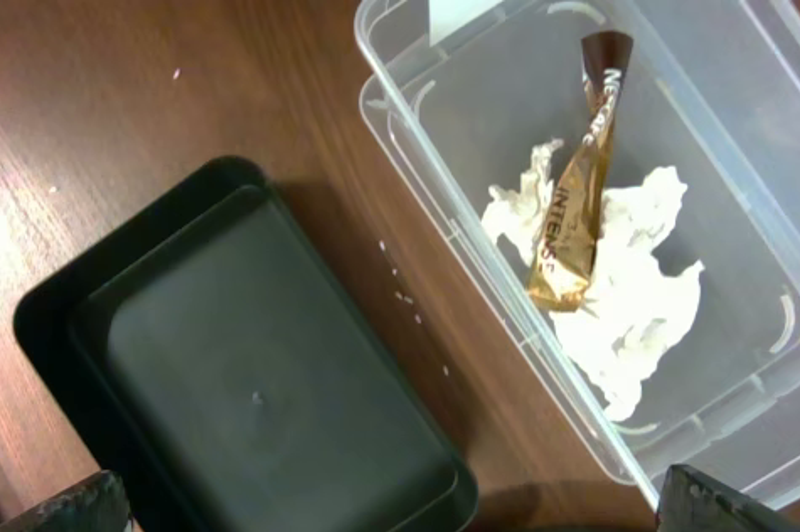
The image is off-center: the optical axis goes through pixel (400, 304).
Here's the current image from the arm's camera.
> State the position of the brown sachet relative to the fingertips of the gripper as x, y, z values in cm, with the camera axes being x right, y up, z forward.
[9.9, 5.1, 23.8]
